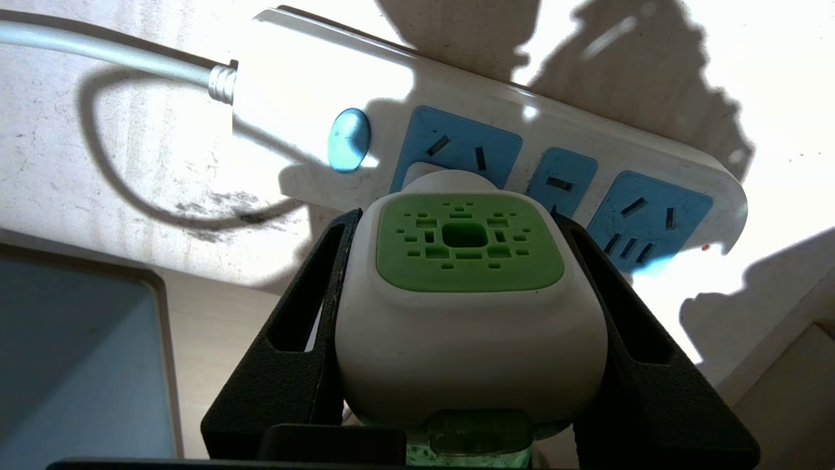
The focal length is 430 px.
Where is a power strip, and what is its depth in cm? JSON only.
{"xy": [574, 156], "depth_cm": 12.7}
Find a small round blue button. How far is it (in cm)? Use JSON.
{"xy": [347, 131], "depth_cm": 13.3}
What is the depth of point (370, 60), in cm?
12.4
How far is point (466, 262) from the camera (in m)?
0.080
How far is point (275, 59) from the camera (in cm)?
12.3
